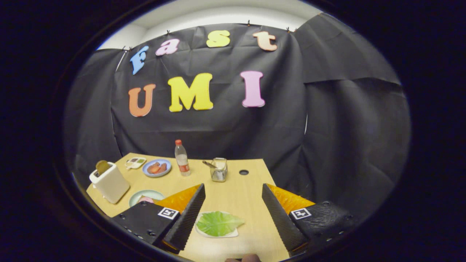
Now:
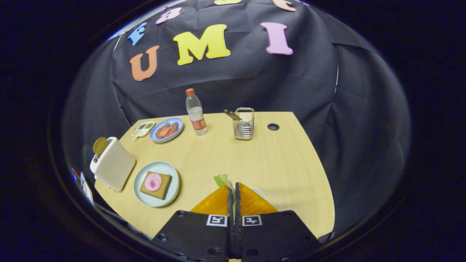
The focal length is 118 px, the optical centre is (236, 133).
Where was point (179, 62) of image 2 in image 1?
[170, 108]
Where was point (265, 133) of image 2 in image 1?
[236, 177]
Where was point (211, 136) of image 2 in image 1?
[193, 178]
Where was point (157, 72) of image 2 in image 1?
[151, 112]
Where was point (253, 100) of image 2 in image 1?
[230, 150]
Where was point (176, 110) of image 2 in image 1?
[165, 152]
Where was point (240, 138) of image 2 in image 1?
[216, 180]
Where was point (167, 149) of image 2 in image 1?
[157, 182]
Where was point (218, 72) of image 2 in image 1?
[202, 123]
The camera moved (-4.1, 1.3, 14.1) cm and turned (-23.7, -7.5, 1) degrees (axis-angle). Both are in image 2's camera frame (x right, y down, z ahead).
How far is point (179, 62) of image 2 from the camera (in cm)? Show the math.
Same point in image 1: (170, 108)
Lens distortion: too large to triangulate
Depth by eye ≈ 56.6 cm
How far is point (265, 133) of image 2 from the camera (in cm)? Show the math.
Same point in image 1: (236, 177)
Lens distortion: too large to triangulate
Depth by eye ≈ 49.7 cm
